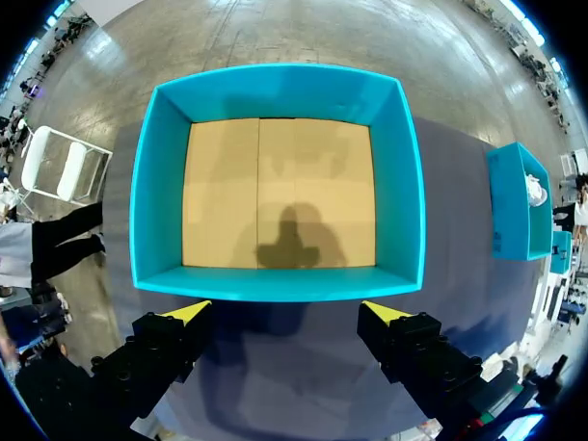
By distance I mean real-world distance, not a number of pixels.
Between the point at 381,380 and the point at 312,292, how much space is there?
0.377m

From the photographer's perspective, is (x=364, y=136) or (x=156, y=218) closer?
(x=156, y=218)

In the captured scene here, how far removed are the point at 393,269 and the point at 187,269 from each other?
0.335 m

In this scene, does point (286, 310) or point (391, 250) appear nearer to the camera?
point (391, 250)

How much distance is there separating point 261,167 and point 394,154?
0.729ft

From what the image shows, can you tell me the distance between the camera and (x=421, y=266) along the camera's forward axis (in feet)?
0.700

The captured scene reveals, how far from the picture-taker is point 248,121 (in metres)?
0.348

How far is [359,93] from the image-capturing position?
26.5cm

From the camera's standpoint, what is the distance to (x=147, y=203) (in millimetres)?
235

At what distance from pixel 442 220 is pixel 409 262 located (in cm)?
22.1

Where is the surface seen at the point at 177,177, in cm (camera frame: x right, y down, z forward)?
(-20.7, -7.9, 31.9)

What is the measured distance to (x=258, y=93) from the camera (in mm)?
276

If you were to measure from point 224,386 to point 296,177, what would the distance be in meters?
0.478

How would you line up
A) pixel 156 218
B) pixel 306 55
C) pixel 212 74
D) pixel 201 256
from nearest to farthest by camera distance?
pixel 212 74
pixel 156 218
pixel 201 256
pixel 306 55

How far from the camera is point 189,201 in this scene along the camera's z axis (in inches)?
13.36

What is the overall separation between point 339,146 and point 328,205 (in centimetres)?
11.3

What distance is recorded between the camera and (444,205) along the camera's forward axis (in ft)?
1.188

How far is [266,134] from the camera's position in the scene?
1.146 feet

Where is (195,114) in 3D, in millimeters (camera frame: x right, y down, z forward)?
(-181, -201, 311)

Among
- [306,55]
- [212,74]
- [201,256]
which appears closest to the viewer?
[212,74]

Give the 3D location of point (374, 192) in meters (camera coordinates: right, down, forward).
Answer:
(0.148, -0.053, 0.353)

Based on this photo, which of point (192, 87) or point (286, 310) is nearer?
point (192, 87)

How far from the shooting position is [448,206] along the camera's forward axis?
1.189 feet
